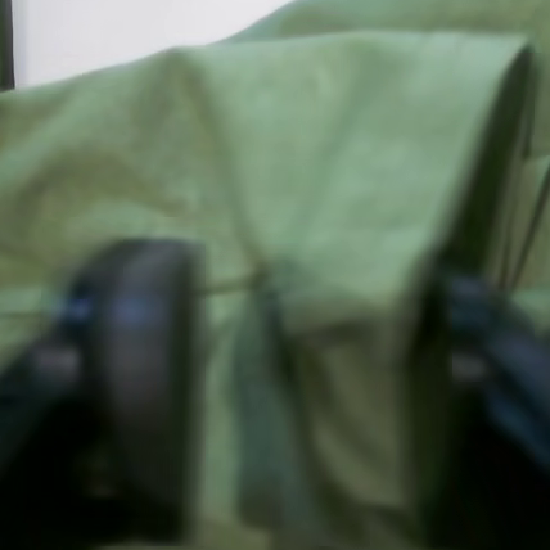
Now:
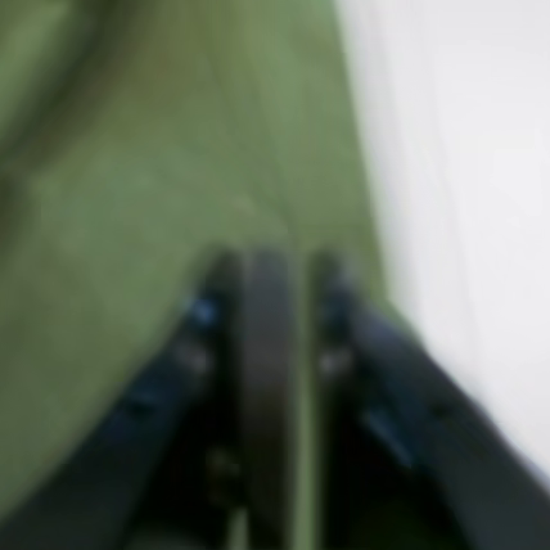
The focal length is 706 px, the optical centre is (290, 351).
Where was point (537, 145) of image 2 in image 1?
out of view
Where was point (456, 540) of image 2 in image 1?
on the gripper
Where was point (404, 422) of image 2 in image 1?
on the gripper
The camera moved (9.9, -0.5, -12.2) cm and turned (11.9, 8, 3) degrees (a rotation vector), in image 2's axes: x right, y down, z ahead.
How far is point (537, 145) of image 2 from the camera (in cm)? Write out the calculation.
Same point in image 1: out of view, so can't triangulate
Estimated depth ≈ 21.0 cm
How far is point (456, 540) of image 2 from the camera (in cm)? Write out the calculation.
Same point in image 1: it moves with the camera, so can't triangulate
Estimated depth ≈ 6.6 cm
